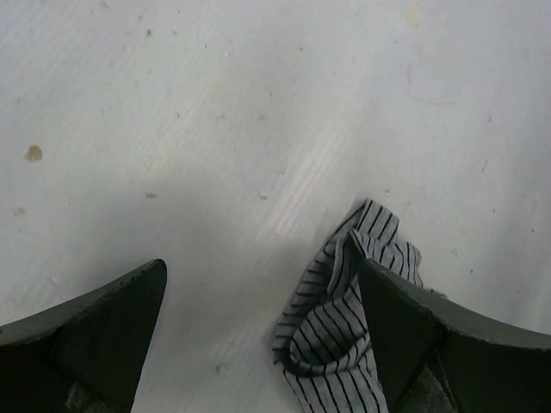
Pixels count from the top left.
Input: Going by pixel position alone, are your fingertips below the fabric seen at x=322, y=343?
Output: No.
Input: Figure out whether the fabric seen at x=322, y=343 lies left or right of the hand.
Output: To bring the tool in line with the fabric seen at x=322, y=343, nudge it right.
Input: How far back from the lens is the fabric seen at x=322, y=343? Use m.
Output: From where the picture was taken, the fabric seen at x=322, y=343 is about 0.163m away.
